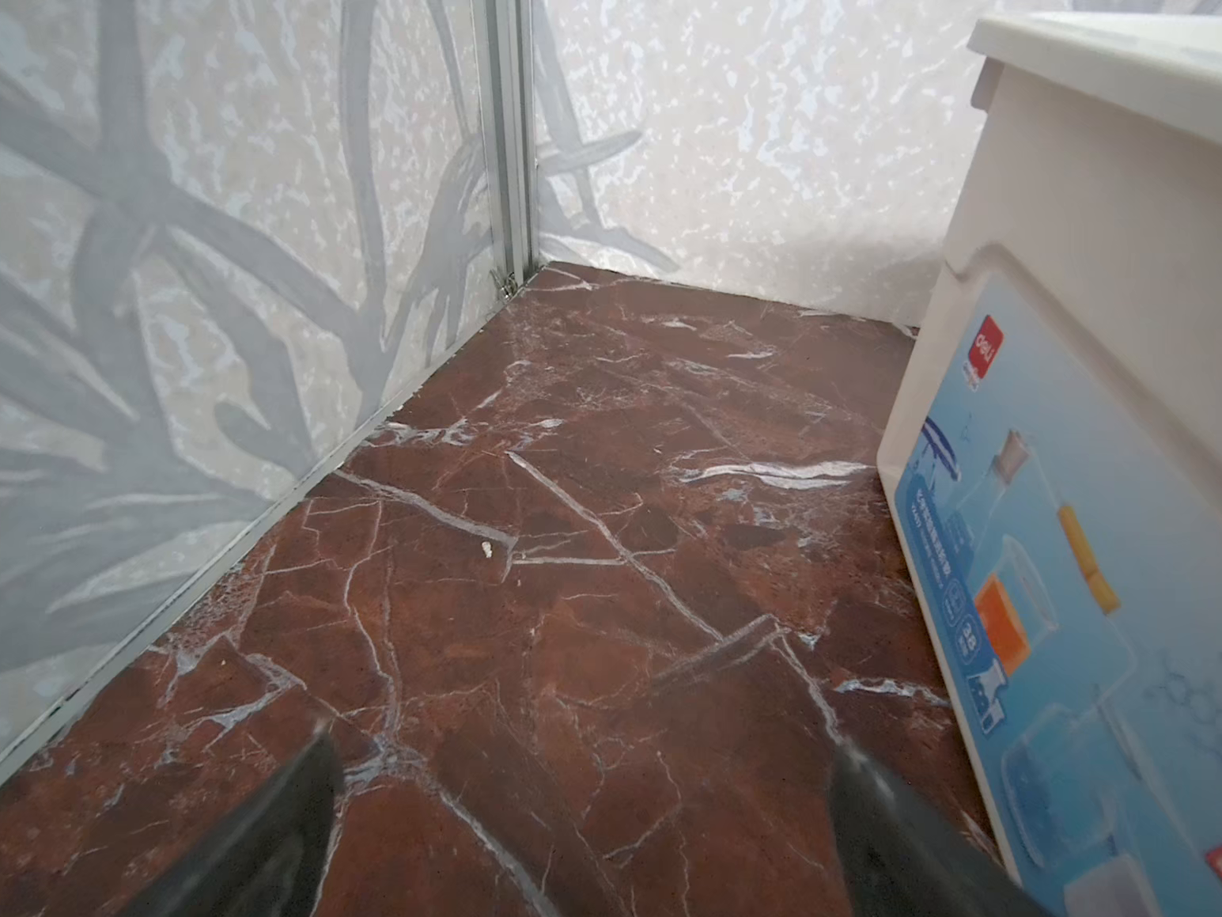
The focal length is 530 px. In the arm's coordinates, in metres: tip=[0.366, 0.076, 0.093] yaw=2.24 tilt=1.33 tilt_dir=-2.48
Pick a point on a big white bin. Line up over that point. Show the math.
Big white bin: pixel (1139, 246)
Spot straight below the gripper: (570, 915)
Offset right in the picture ≈ 0.126 m
Offset up in the picture ≈ 0.080 m
Picture right, in the arm's axes = (cos(yaw), sin(yaw)) = (cos(2.24), sin(2.24)) = (-0.620, 0.784)
Picture up, in the arm's axes = (-sin(yaw), cos(yaw)) = (-0.784, -0.620)
Move = offset right * picture right + offset up * picture up = 0.126 * (-0.620, 0.784) + 0.080 * (-0.784, -0.620) = (-0.141, 0.049) m
Goal = tip + move = (0.366, 0.076) + (-0.141, 0.049) = (0.225, 0.125) m
Length of the move = sqrt((-0.141)^2 + 0.049^2) = 0.149 m
Lined up before moving (within 0.02 m)? 0.149 >= 0.02, so no
